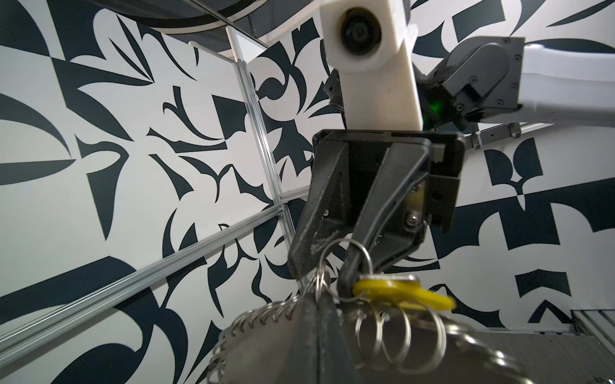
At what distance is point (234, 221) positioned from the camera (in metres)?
0.64

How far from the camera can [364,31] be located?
0.338 feet

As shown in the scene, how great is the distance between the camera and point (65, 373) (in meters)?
0.32

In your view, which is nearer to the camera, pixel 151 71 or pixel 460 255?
pixel 151 71

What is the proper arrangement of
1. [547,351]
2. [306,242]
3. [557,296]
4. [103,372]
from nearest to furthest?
[306,242] → [103,372] → [547,351] → [557,296]

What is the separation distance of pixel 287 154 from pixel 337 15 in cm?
69.9

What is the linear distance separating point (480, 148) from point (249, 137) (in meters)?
0.70

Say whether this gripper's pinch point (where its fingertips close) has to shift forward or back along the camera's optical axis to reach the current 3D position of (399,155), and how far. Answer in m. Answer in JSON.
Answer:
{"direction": "forward", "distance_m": 0.021}

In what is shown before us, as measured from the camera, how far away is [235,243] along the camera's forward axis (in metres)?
0.62

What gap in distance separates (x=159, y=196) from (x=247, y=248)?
0.915 feet

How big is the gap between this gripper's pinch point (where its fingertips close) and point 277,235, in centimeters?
72.7

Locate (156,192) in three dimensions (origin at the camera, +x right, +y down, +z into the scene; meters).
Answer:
(-0.348, 0.019, 0.469)

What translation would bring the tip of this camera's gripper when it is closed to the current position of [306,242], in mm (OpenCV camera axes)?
(-4, -25, 8)

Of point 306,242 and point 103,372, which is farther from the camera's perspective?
point 103,372

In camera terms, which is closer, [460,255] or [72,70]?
[72,70]

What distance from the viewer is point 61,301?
326 millimetres

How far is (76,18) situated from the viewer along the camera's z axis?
1.342ft

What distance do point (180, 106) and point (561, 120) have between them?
0.70m

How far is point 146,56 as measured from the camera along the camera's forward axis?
0.51m

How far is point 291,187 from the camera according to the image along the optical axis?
0.81 m

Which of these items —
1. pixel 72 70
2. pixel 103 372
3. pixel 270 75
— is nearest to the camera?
pixel 103 372

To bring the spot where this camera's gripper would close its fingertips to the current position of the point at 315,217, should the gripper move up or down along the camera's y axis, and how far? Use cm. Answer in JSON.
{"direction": "up", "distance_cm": 3.5}

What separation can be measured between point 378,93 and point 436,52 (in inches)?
22.72

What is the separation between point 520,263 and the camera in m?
0.54

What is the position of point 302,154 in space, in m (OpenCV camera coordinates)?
(-0.045, -0.098, 0.764)

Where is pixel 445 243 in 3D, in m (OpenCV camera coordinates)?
(0.367, 0.159, 0.609)

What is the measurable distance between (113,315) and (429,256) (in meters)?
0.73
